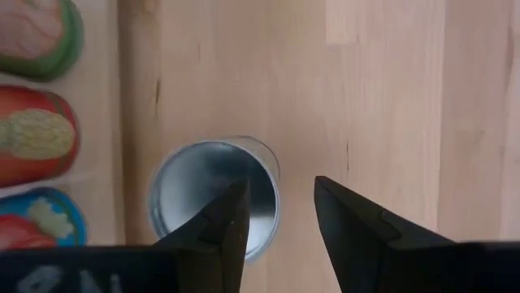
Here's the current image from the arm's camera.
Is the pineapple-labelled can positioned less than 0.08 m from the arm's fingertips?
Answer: no
